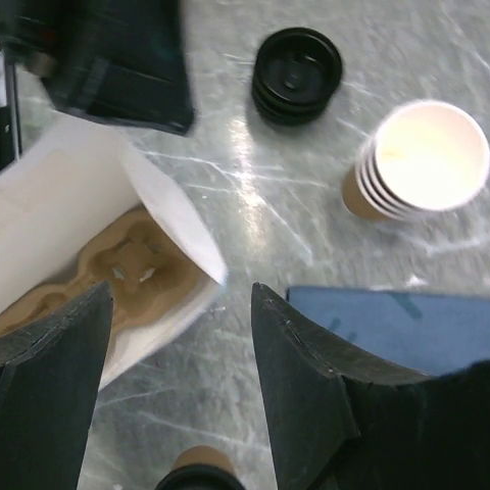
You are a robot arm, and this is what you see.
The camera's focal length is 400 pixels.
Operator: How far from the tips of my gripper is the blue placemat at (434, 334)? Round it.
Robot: 37 centimeters
